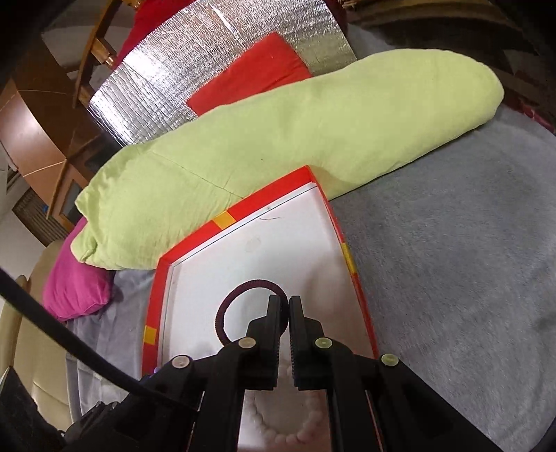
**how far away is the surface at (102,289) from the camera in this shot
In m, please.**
0.371 m

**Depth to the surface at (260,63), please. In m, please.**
0.495 m

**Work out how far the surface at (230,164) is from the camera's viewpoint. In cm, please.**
22.9 cm

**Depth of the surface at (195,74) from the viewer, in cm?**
53.8 cm

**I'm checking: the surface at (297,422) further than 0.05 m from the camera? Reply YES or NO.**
YES

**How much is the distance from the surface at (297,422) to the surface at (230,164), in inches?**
10.1 in

